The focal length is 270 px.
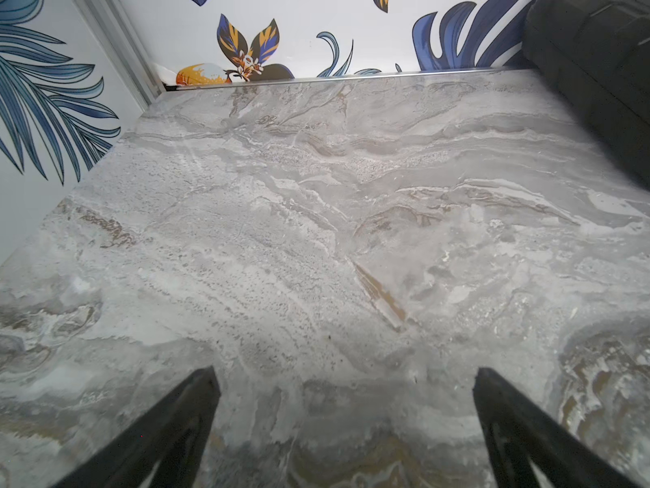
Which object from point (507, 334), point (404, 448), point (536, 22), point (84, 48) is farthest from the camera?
point (84, 48)

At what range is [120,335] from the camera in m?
0.178

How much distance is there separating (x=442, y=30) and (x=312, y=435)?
1.439 feet

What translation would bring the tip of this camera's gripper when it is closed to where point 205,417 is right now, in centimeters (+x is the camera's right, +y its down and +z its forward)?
(-4.7, 0.8, 0.0)

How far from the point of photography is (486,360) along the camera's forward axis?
139 mm

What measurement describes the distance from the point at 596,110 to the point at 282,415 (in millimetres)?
326

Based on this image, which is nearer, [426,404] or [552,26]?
[426,404]

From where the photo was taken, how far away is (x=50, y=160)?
0.284 metres

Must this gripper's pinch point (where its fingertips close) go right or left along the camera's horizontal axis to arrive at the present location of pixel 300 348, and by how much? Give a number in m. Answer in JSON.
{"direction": "left", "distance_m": 0.020}

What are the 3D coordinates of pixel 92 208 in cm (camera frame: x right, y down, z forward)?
(-20.7, -3.0, 25.9)

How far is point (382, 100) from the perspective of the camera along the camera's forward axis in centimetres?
31.1

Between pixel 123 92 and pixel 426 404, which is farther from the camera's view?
pixel 123 92

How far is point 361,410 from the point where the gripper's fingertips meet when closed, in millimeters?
50

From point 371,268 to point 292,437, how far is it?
0.097 meters

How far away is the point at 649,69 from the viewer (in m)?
0.172

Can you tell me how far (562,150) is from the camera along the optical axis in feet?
0.735

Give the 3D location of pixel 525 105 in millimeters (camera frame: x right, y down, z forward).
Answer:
(215, -139, 270)

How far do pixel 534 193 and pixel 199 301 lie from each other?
255 millimetres

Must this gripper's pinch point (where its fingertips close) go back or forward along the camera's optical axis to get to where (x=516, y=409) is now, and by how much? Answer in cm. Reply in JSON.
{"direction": "back", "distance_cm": 2.4}

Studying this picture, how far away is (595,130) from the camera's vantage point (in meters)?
0.228

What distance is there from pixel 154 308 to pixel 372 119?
0.832 ft

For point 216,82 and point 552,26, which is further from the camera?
point 216,82

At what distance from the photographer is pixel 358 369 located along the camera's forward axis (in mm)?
146

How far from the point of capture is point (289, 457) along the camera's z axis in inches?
5.11

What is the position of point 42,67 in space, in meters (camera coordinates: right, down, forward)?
(-0.288, -0.169, 0.292)

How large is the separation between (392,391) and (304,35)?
1.348ft

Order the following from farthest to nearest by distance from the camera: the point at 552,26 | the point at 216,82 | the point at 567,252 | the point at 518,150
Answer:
1. the point at 216,82
2. the point at 552,26
3. the point at 518,150
4. the point at 567,252
